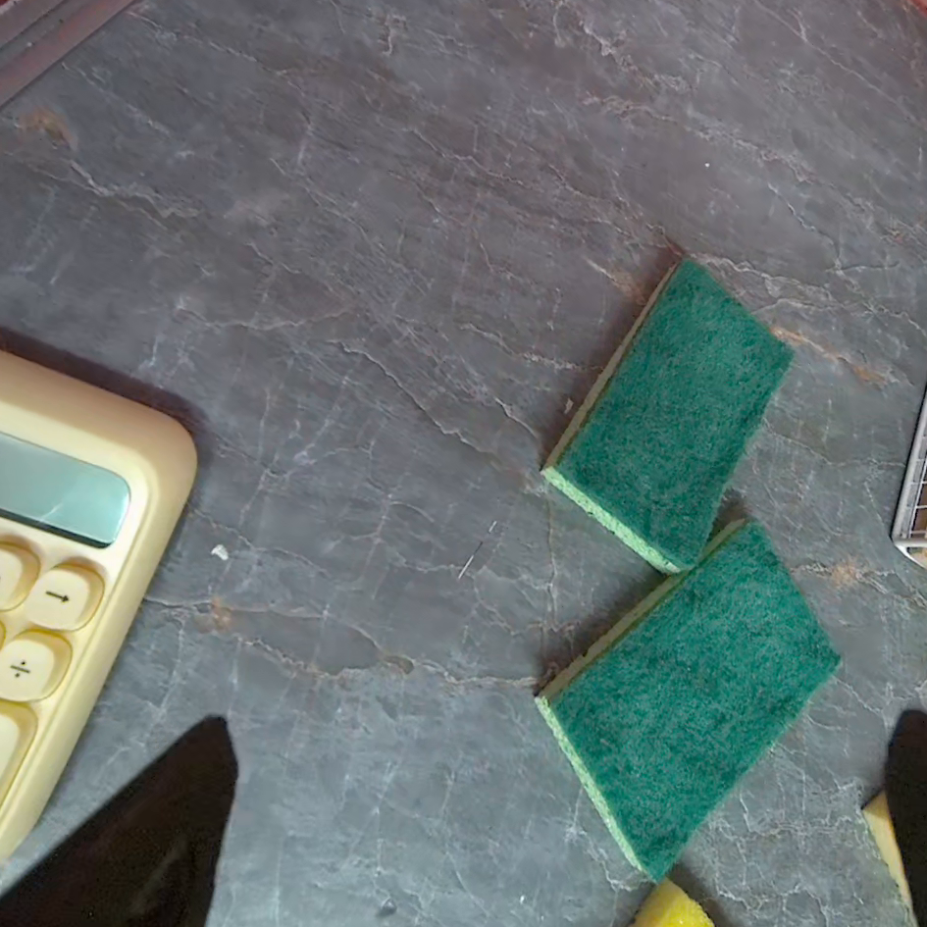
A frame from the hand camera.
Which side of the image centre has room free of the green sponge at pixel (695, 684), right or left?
left
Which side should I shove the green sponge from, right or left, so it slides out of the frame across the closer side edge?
left
